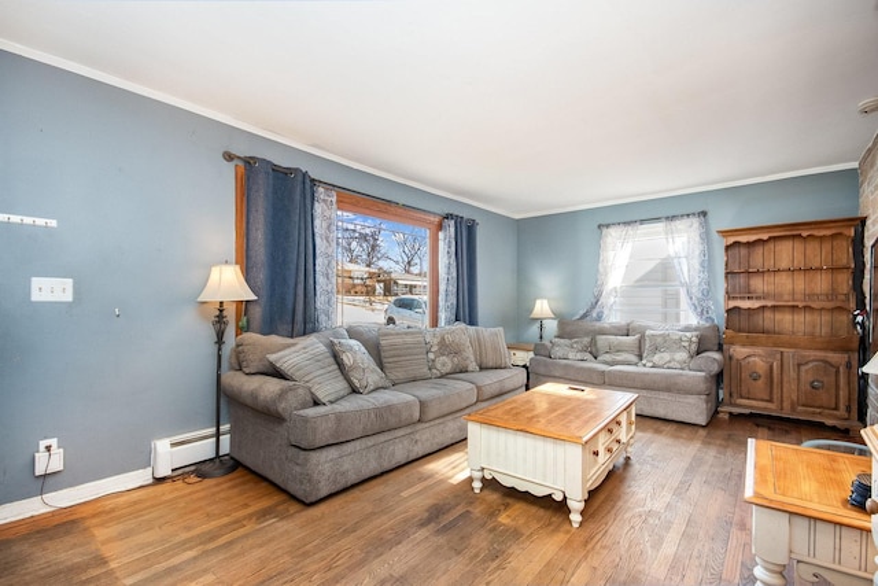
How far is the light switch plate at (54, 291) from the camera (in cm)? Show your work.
Endpoints: (29, 289), (73, 290)
True size ≈ 24.4 cm
Size in pixels = √((73 − 29)² + (290 − 289)²) = 44 px
Focal length ≈ 410 px
Depth = focal length × true size / size in pixels = 410 × 24.4 / 44 = 227.4 cm
